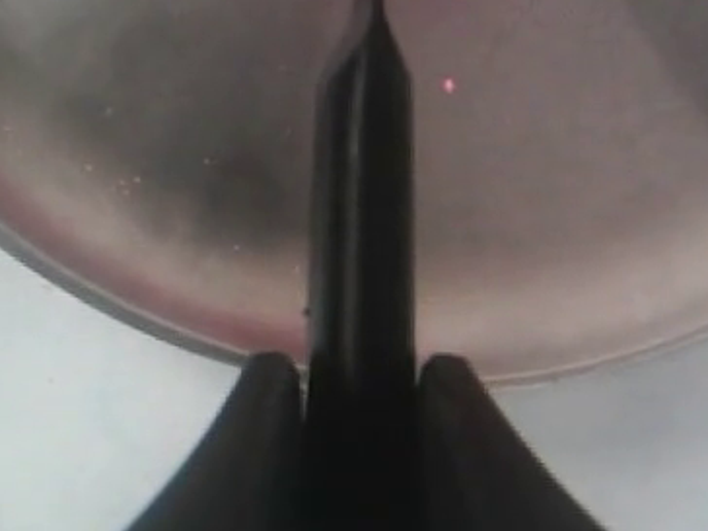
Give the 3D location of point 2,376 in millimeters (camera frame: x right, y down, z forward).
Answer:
(-72, 22, 198)

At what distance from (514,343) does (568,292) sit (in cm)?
1.5

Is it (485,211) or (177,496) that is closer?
(177,496)

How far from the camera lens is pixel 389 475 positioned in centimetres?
11.3

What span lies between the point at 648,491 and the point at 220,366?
0.099m

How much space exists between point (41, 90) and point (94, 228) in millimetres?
28

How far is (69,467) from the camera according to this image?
20.1 cm

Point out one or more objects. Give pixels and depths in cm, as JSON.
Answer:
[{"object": "knife", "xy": [358, 220], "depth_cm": 11.7}]

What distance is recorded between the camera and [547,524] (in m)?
0.083

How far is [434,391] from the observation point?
4.34 inches

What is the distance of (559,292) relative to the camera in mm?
194

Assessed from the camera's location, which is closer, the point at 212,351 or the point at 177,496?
the point at 177,496

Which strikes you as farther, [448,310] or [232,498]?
[448,310]

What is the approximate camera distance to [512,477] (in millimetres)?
91

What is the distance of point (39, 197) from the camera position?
17.6cm

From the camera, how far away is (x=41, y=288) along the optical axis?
0.646 ft

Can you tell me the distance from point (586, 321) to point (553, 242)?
17mm

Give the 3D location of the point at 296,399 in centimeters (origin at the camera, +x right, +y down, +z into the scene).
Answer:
(-0.7, 1.6, 11.6)
